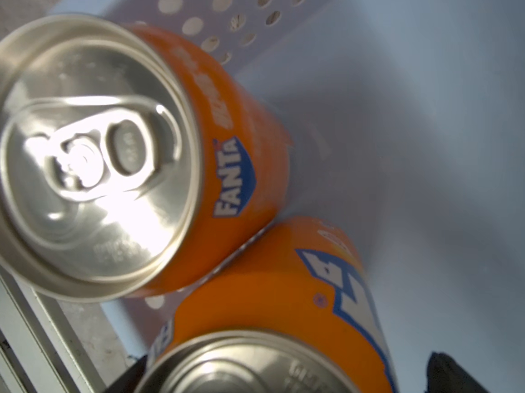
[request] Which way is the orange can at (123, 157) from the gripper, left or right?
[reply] left
